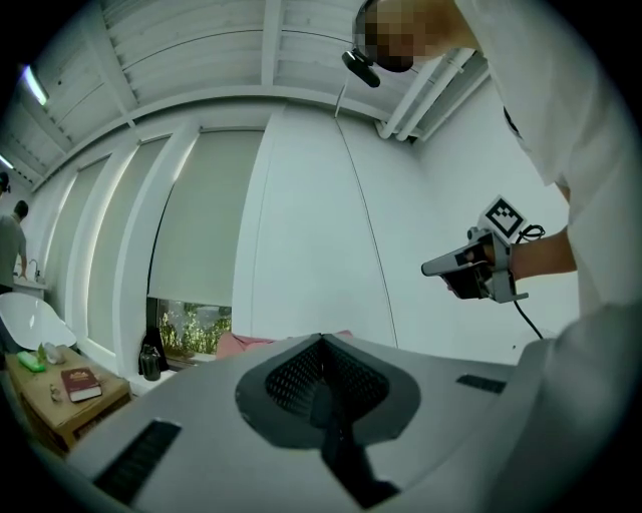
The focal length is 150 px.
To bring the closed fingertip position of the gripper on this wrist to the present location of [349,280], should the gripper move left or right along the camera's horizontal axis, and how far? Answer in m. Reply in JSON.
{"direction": "right", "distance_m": 0.154}

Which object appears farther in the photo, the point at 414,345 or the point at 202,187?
the point at 202,187

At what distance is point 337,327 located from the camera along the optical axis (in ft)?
2.461

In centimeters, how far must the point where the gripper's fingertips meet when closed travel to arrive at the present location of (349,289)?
72.4

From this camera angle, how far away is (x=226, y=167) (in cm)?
102.2

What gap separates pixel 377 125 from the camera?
1.215 meters

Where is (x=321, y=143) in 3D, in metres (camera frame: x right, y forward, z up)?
(0.011, 1.027, 0.899)

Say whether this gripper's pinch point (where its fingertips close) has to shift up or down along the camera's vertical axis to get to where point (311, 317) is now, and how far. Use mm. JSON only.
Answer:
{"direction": "down", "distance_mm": 250}

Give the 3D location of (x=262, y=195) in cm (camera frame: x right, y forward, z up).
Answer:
(-33.8, 81.9, 36.3)

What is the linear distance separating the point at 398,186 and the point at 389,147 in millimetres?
518

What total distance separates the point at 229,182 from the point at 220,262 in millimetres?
625

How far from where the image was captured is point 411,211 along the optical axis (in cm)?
104.7

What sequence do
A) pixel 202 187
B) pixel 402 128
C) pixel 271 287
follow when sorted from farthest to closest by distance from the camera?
pixel 402 128 > pixel 202 187 > pixel 271 287

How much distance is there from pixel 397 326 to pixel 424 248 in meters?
0.597

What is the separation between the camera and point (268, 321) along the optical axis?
0.693m

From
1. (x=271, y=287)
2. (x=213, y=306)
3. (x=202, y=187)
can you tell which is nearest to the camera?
(x=271, y=287)

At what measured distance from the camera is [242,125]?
3.604 feet

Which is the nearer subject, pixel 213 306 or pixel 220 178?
pixel 213 306

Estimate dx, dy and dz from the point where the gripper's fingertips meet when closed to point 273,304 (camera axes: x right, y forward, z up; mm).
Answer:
(-240, 607, -178)

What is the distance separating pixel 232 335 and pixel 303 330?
34.4 cm

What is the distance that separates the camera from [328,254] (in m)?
0.829

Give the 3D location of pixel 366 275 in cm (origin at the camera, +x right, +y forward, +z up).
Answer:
(26.7, 84.6, -10.0)

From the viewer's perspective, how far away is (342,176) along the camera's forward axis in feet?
3.209

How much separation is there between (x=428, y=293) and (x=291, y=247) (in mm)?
969

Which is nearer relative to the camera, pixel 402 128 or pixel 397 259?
pixel 397 259

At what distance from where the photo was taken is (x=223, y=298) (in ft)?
2.737

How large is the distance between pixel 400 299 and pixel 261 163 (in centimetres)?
124.2
